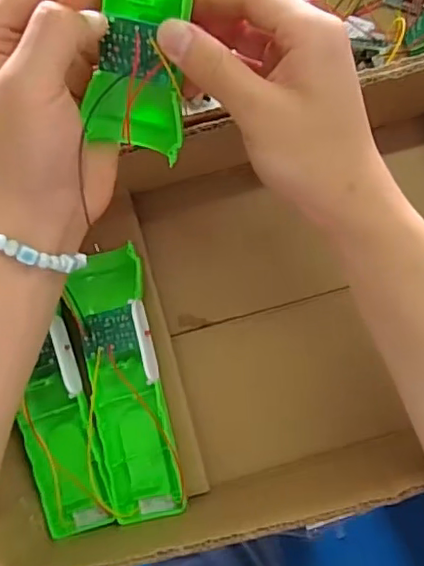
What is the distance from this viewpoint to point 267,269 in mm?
380

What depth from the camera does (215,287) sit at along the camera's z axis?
0.39 metres

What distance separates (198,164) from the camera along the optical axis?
387 mm

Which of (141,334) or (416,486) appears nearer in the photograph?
(416,486)

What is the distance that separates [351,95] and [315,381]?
0.607 ft

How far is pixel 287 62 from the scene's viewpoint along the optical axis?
25.0 cm

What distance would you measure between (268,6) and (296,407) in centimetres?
23.5

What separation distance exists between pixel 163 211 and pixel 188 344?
3.56 inches

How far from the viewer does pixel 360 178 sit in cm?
25.7

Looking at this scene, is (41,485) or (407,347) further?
(41,485)

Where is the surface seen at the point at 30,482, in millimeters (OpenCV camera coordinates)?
(-107, 118, 360)

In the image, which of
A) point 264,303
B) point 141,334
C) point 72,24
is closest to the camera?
point 72,24

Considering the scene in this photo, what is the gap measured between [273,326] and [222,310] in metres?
0.04

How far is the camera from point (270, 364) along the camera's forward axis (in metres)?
0.38

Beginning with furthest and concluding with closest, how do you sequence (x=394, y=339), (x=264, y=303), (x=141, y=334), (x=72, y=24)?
(x=264, y=303), (x=141, y=334), (x=394, y=339), (x=72, y=24)

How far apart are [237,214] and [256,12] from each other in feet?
0.50

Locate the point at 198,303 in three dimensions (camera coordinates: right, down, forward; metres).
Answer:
(-0.008, 0.014, 0.390)

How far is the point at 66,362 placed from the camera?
357 millimetres

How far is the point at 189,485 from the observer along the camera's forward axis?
35.6 cm

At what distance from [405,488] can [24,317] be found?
21.0cm

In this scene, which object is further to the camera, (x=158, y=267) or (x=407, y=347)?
(x=158, y=267)

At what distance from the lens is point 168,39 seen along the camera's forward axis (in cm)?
25.7

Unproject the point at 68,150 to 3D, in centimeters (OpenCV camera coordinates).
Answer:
(-6.2, -5.8, 25.9)
